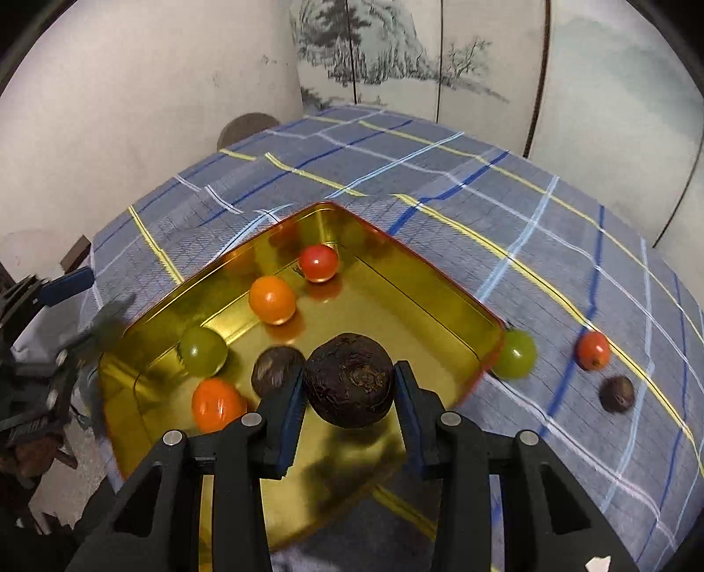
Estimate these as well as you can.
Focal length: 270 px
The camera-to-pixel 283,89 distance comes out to 133 cm.
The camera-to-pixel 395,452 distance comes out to 14 cm.
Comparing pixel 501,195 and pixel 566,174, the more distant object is pixel 566,174.
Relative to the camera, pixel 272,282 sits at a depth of 19 cm.
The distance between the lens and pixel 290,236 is 22 cm.
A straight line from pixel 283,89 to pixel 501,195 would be 173 cm long.
